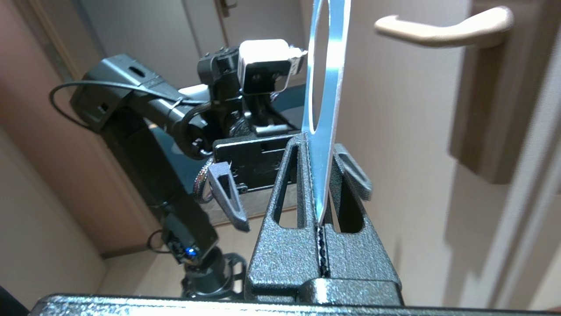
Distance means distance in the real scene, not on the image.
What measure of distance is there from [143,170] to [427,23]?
44.3 cm

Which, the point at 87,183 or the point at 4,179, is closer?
the point at 4,179

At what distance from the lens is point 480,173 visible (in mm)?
290

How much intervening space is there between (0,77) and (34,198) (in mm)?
497

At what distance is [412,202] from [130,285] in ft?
4.12

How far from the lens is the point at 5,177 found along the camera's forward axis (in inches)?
43.50

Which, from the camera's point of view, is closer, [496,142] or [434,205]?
[496,142]

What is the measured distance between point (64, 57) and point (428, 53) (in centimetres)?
131.3

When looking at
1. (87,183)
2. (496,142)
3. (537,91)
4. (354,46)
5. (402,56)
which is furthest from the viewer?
(87,183)

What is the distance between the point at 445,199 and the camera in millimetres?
404

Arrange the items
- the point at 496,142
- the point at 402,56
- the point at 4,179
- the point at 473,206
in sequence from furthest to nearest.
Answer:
the point at 4,179
the point at 402,56
the point at 473,206
the point at 496,142

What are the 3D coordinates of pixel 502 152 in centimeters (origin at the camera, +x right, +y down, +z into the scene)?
(20.1, -0.8, 25.6)

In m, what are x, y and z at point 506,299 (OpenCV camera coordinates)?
(0.270, 0.167, 0.339)

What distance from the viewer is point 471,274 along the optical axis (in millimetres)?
385

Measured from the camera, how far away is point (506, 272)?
320 mm

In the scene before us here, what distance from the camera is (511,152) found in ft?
0.83

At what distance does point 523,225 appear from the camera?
0.28 m

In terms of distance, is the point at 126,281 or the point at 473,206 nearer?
the point at 473,206

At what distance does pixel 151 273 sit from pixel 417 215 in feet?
3.90

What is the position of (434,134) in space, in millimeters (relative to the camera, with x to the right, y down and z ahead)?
(207, -36, 386)

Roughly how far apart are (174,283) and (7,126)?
93.6 cm

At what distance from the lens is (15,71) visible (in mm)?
1062

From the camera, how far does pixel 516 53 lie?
0.21m
